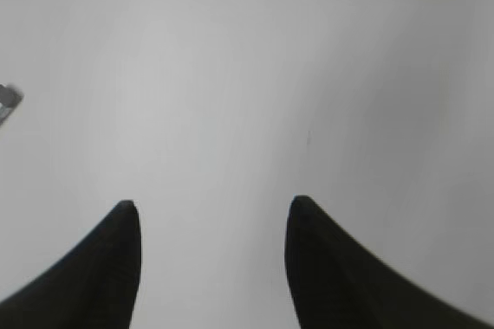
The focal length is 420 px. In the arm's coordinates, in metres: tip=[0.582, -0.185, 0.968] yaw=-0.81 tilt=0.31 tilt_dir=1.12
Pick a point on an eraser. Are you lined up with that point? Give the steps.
Eraser: at (3, 99)
Going straight down, the gripper lands at: (238, 143)
Error right in the image ≈ -0.166 m
Error up in the image ≈ 0.031 m
Image right, in the arm's axes = (cos(yaw), sin(yaw)) = (cos(-0.81), sin(-0.81)) = (0.689, -0.724)
Image up, in the arm's axes = (-sin(yaw), cos(yaw)) = (0.724, 0.689)
Move = error right × image right + error up × image up = -0.166 × (0.689, -0.724) + 0.031 × (0.724, 0.689) = (-0.092, 0.142) m
Target = tip + move = (0.582, -0.185) + (-0.092, 0.142) = (0.490, -0.043) m
Length of the move = √((-0.092)² + 0.142²) = 0.169 m
Lined up (within 0.02 m)? 0.169 ≥ 0.02, so no
